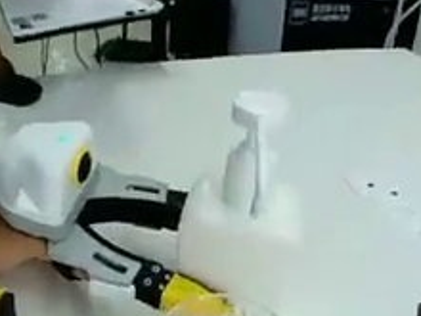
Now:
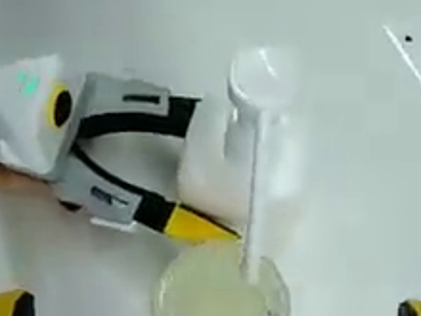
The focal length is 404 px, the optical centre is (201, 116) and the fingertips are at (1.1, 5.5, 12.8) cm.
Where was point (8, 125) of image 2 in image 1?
[37, 165]
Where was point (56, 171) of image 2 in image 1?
[64, 229]
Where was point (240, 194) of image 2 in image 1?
[238, 240]
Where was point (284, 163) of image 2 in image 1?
[279, 206]
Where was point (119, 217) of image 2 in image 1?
[118, 280]
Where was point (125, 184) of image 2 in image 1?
[125, 253]
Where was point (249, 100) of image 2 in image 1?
[249, 109]
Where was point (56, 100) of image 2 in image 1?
[81, 157]
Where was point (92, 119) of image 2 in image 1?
[97, 201]
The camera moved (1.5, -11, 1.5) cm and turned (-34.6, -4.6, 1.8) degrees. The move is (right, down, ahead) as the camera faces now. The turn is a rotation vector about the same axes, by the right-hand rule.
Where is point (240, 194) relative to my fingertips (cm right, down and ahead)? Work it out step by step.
Same point in image 1: (238, 240)
Lens distortion: small
With the camera's turn undone = (238, 240) rotated by (34.6, 4.6, -1.8) degrees = (272, -14)
Disparity in y = -14 − 194 = -208 px
Pixels from centre = -14 − 116 = -130 px
Depth = (focal length × move down − pixels from centre × move ahead) ÷ disparity = (404 × (-11) − (-130) × 1.5) ÷ (-208) = (-4444 − (-195)) ÷ (-208) = -4249 ÷ (-208) = 20.4 cm
Right of the camera = (x − centre x) × depth ÷ focal length = (240 − 201) × 20.4 ÷ 404 = 2.0 cm
Down from the camera = (y − centre y) × depth ÷ focal length = (194 − 116) × 20.4 ÷ 404 = 3.9 cm
From the fingertips = (right, down, depth) − fingertips = (2.0, 3.9, 20.4) − (1.1, 5.5, 12.8) = (0.9, -1.6, 7.6) cm
Between the fingers? no
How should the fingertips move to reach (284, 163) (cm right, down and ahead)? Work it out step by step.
Same point in image 1: (279, 206)
Lens distortion: small
With the camera's turn undone = (279, 206) rotated by (34.6, 4.6, -1.8) degrees = (318, -52)
Disparity in y = -52 − 163 = -215 px
Pixels from centre = -52 − 116 = -168 px
Depth = (focal length × move down − pixels from centre × move ahead) ÷ disparity = (404 × (-11) − (-168) × 1.5) ÷ (-215) = (-4444 − (-252)) ÷ (-215) = -4192 ÷ (-215) = 19.5 cm
Right of the camera = (x − centre x) × depth ÷ focal length = (284 − 201) × 19.5 ÷ 404 = 4.0 cm
Down from the camera = (y − centre y) × depth ÷ focal length = (163 − 116) × 19.5 ÷ 404 = 2.3 cm
From the fingertips = (right, down, depth) − fingertips = (4.0, 2.3, 19.5) − (1.1, 5.5, 12.8) = (2.9, -3.2, 6.7) cm
Between the fingers? no
